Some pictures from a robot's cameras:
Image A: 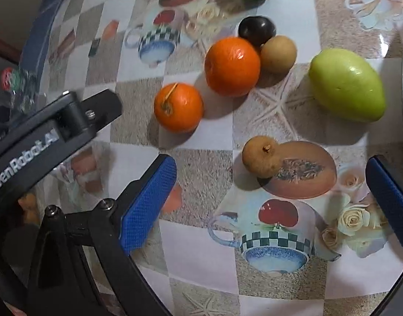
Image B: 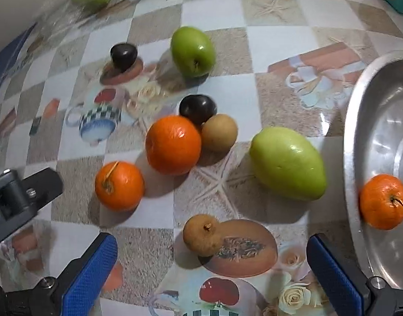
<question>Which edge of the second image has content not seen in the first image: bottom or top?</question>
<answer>top</answer>
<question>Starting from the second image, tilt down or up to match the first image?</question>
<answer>down</answer>
